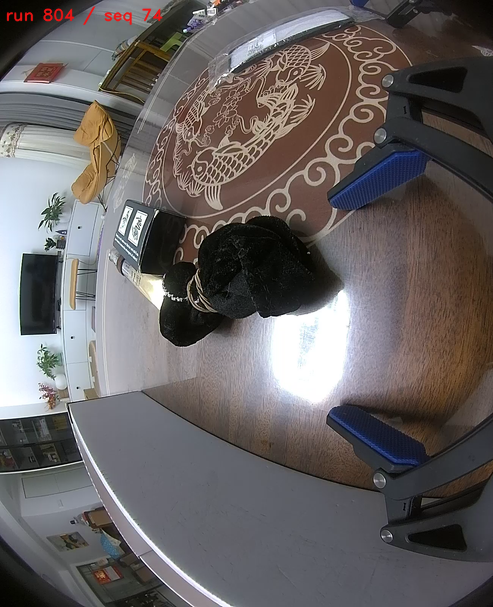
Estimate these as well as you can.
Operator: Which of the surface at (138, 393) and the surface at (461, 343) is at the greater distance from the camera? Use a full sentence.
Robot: Of the surface at (138, 393) and the surface at (461, 343), the one farther from the camera is the surface at (138, 393).
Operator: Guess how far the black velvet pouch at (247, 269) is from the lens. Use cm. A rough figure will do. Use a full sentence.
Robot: The black velvet pouch at (247, 269) sits 10 cm from the camera.
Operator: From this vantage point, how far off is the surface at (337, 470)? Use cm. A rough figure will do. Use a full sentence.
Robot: From where the picture was taken, the surface at (337, 470) is about 11 cm away.
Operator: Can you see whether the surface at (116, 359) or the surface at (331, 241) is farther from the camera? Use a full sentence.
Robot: Looking at the surface at (116, 359) and the surface at (331, 241), the one further back is the surface at (116, 359).
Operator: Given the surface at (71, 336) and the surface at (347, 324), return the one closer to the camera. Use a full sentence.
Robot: For the surface at (71, 336) versus the surface at (347, 324), closer to the camera is the surface at (347, 324).
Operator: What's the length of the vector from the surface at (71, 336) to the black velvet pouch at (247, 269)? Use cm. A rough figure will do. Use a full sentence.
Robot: Between the surface at (71, 336) and the black velvet pouch at (247, 269), the distance is 289 cm.
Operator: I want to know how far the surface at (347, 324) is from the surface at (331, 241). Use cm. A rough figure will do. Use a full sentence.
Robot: The distance of the surface at (347, 324) from the surface at (331, 241) is about 5 cm.
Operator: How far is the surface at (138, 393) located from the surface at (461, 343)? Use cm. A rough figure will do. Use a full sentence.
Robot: Measured in 3D, the distance from the surface at (138, 393) to the surface at (461, 343) is 32 cm.
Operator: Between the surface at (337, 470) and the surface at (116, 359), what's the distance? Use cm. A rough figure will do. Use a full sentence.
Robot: Between the surface at (337, 470) and the surface at (116, 359), the distance is 35 cm.
